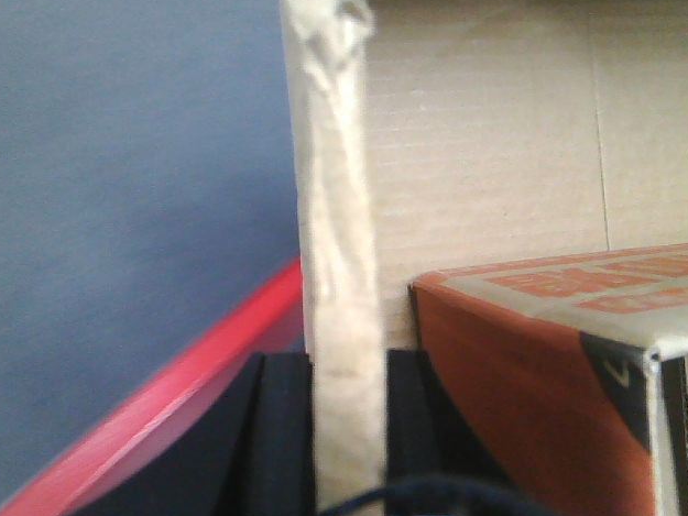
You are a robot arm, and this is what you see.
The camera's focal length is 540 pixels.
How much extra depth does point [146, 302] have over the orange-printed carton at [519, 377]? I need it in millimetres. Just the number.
336
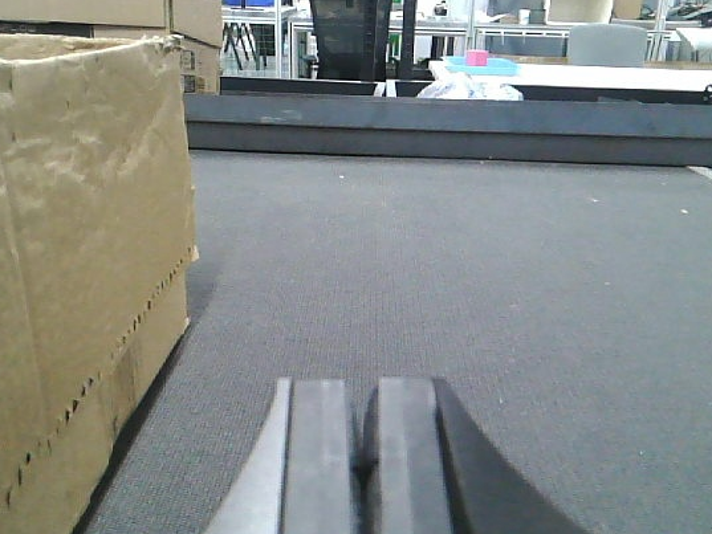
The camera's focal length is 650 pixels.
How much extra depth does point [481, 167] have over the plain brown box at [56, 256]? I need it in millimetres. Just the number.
652
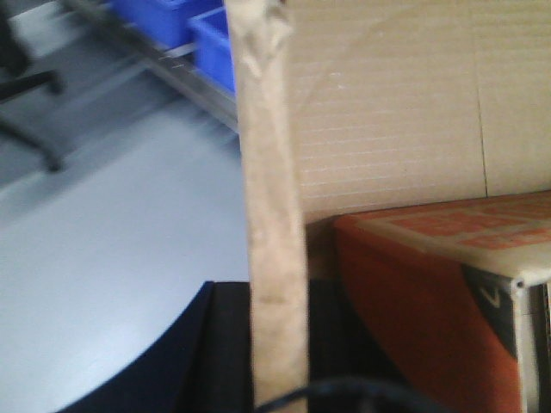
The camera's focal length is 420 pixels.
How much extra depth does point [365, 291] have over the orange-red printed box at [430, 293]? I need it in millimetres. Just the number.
56
